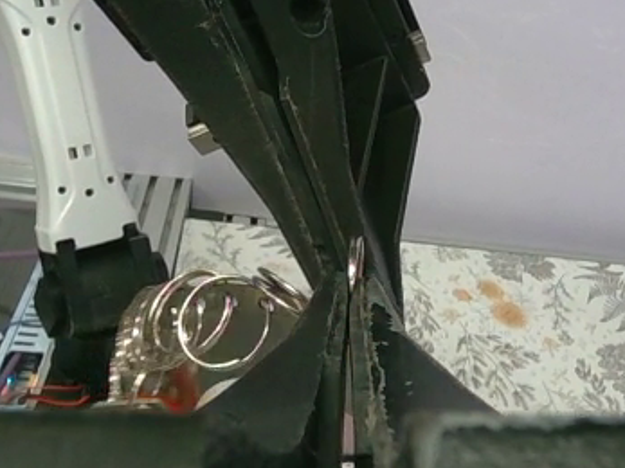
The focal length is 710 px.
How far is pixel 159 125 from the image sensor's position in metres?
0.82

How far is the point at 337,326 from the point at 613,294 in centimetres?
78.9

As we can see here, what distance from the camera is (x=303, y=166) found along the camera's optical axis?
0.546 ft

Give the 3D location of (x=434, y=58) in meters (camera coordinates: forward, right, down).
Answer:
(0.777, 0.138, -0.197)

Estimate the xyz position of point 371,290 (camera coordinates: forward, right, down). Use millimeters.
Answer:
(142, 12, 11)

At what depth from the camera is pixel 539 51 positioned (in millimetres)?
770

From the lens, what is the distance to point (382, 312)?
122 millimetres

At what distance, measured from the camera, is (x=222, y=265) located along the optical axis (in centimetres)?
75.9

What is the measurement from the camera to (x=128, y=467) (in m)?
0.03

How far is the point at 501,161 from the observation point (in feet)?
2.81

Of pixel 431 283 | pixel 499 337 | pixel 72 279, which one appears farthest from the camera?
pixel 431 283

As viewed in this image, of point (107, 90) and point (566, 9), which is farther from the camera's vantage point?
point (107, 90)

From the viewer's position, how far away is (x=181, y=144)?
0.84 meters

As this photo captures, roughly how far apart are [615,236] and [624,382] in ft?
0.93

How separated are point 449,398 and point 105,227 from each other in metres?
0.46

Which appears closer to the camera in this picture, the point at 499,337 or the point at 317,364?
the point at 317,364

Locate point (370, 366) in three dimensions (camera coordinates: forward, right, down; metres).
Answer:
(0.099, 0.008, 0.018)

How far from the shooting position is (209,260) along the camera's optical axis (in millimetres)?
761

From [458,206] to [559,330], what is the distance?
0.22m

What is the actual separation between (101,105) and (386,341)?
761 millimetres

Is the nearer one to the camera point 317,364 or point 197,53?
point 317,364

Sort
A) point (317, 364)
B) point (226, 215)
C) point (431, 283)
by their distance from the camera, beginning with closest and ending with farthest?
point (317, 364) → point (431, 283) → point (226, 215)

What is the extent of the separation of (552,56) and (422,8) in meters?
0.16
